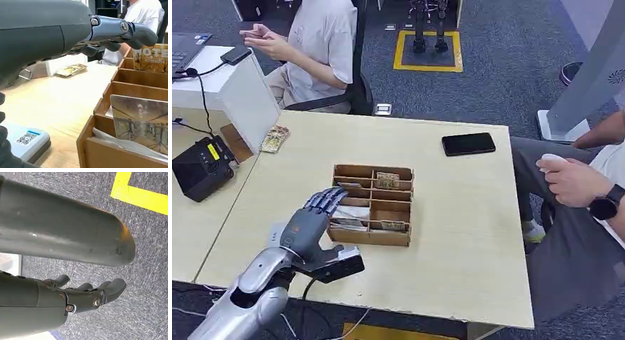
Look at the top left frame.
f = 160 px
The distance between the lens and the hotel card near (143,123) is 13.2 cm.
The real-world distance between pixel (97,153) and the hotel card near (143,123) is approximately 5.4 cm.
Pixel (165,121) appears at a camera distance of 11.9 cm.
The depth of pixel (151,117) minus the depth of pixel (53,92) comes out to -32.7 cm.
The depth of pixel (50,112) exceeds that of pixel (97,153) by 19.6 cm.
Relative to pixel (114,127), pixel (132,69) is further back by 5.9 cm.
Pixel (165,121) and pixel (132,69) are 11.5 cm apart.
